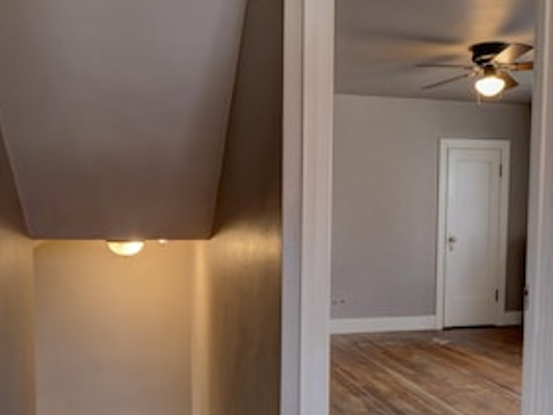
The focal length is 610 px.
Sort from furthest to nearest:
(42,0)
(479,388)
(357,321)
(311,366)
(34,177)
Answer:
(357,321) > (479,388) > (34,177) > (42,0) > (311,366)

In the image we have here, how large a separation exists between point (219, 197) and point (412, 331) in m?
3.68

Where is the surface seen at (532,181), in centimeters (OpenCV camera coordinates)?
(87, -8, 205)

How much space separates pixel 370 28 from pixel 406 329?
11.0 ft

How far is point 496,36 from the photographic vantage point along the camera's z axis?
3.99m

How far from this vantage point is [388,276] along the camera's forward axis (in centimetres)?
611

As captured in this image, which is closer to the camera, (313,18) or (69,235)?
(313,18)

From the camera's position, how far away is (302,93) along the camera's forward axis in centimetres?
175

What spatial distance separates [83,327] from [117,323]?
24 cm

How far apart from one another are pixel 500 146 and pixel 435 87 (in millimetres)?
1275

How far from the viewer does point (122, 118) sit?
266cm

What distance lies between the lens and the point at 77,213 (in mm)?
3161

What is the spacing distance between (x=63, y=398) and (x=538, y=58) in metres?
3.84

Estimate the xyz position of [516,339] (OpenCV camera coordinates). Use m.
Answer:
(2.34, 1.29, 5.74)

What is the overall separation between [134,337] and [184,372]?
0.47 meters

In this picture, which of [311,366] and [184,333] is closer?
[311,366]

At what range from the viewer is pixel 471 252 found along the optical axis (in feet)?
20.8

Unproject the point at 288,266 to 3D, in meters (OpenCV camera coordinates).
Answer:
(0.04, 0.17, 1.74)

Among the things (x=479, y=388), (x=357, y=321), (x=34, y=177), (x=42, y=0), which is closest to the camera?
(x=42, y=0)

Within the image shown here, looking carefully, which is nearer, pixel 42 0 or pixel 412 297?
pixel 42 0

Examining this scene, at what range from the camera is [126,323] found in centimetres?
451

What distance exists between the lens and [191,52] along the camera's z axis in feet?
7.96

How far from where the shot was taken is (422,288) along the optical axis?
6.20 metres
